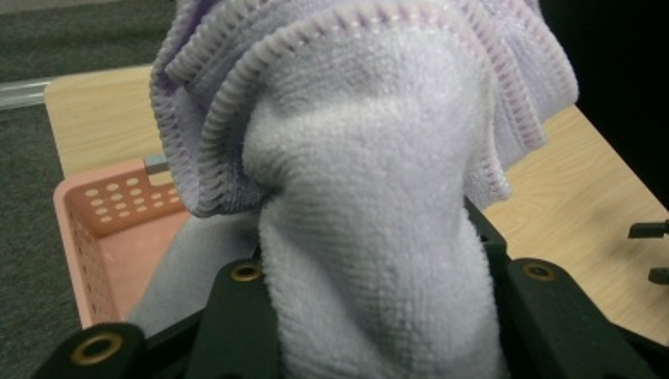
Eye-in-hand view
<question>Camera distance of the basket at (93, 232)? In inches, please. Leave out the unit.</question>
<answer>13.3</answer>
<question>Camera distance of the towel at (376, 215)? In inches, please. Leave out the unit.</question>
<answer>2.4</answer>
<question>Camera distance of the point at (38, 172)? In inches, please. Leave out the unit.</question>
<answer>38.9</answer>
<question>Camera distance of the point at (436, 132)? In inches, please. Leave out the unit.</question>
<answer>2.5</answer>
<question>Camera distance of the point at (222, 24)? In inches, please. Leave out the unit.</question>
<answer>3.0</answer>
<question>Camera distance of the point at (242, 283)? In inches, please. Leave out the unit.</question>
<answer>2.9</answer>
